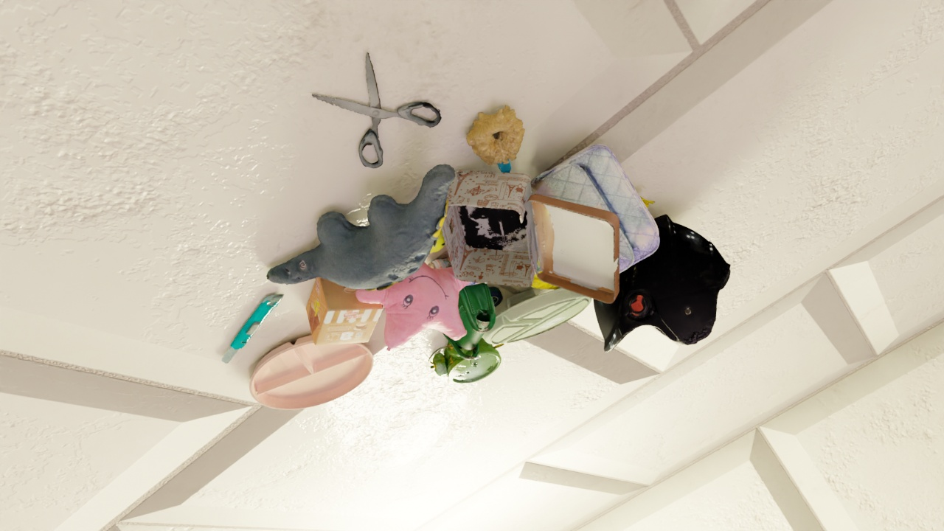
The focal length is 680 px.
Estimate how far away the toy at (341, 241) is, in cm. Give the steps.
Edges: (266, 276), (447, 199)
Actual size: about 28.4 cm
Apparent size = sqrt((447 - 266)^2 + (276 - 199)^2) = 197 px
Distance = focal length * actual size / apparent size = 680 * 28.4 / 197 = 98.0 cm
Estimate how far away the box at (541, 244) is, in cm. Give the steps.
Edges: (444, 220), (619, 246)
Actual size: about 26.1 cm
Apparent size = sqrt((619 - 444)^2 + (246 - 220)^2) = 177 px
Distance = focal length * actual size / apparent size = 680 * 26.1 / 177 = 100.3 cm
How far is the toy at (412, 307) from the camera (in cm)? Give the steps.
Edges: (355, 294), (459, 294)
Actual size: about 16.6 cm
Apparent size = 459 - 355 = 104 px
Distance = focal length * actual size / apparent size = 680 * 16.6 / 104 = 108.5 cm
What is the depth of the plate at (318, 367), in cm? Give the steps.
Edges: (251, 395), (371, 352)
Actual size: about 23.7 cm
Apparent size = sqrt((371 - 251)^2 + (395 - 352)^2) = 127 px
Distance = focal length * actual size / apparent size = 680 * 23.7 / 127 = 126.9 cm
